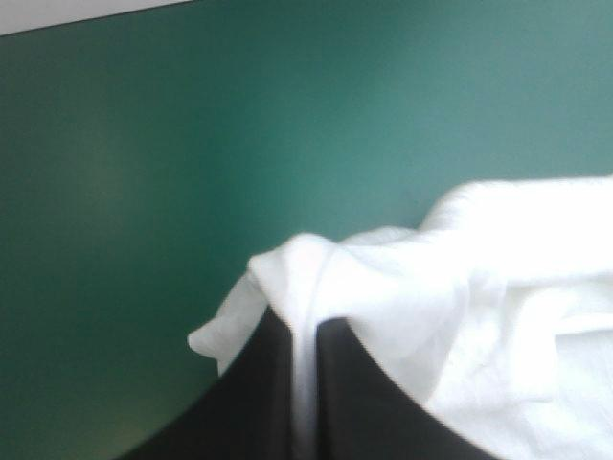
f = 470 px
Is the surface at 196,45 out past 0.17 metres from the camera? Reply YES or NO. YES
